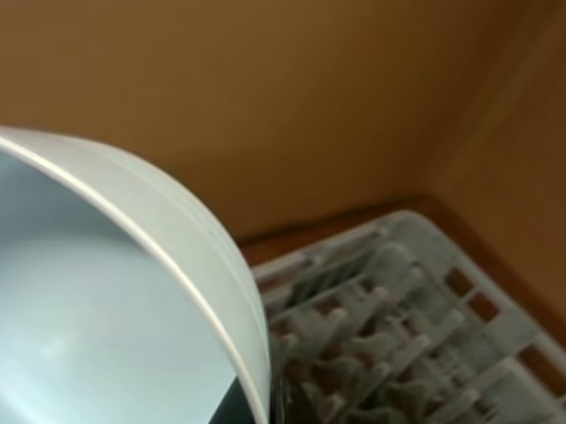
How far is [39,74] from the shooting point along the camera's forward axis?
0.873ft

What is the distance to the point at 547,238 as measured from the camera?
0.573m

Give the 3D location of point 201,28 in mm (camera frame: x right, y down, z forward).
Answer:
(-54, -121, 308)

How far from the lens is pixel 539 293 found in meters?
0.590

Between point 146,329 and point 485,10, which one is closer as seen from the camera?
point 146,329

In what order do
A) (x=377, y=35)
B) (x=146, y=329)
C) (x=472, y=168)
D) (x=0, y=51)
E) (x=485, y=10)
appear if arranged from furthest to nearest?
1. (x=472, y=168)
2. (x=485, y=10)
3. (x=377, y=35)
4. (x=0, y=51)
5. (x=146, y=329)

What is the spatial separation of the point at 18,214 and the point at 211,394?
0.233 feet

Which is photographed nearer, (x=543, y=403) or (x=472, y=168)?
(x=543, y=403)

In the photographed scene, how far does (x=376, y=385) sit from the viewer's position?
41.4 centimetres

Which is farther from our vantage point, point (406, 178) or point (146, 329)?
point (406, 178)

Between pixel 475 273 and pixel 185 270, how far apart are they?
431 millimetres

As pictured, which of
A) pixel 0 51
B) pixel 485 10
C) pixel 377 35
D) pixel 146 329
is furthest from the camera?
pixel 485 10

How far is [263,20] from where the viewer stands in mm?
333

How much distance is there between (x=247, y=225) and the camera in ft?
1.664

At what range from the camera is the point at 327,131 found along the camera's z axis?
471 mm

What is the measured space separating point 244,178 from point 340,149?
118 mm

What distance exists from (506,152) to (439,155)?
0.082m

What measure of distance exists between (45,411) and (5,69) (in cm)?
20.0

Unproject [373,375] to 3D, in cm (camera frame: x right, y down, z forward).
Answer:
(8.1, 14.7, 41.9)

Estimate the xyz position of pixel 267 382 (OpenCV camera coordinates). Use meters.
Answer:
(-0.003, 0.028, 0.077)

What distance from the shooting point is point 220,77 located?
345 millimetres

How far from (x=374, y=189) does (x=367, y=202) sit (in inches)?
0.91

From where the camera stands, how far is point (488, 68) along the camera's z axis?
555mm
